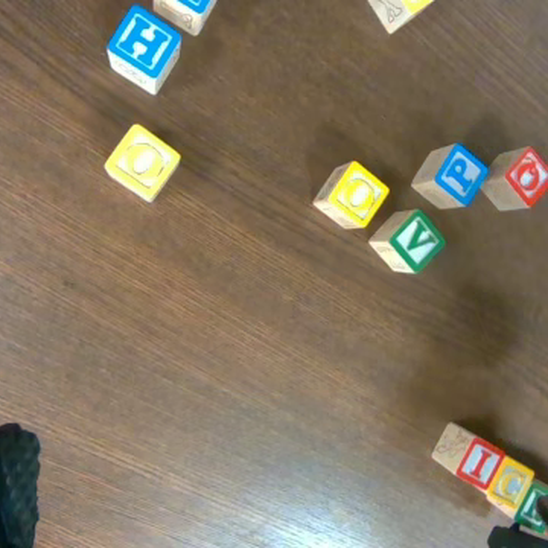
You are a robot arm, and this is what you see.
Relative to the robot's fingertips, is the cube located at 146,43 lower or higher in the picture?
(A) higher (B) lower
(A) higher
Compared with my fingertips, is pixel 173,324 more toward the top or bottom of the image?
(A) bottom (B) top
(B) top
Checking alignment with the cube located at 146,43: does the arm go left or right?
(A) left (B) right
(A) left
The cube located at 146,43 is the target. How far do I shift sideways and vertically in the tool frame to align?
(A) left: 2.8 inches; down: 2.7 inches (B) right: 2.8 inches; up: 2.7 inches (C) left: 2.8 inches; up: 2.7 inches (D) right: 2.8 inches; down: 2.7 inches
(C) left: 2.8 inches; up: 2.7 inches
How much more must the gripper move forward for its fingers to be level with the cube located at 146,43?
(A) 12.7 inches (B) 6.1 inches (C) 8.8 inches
(C) 8.8 inches
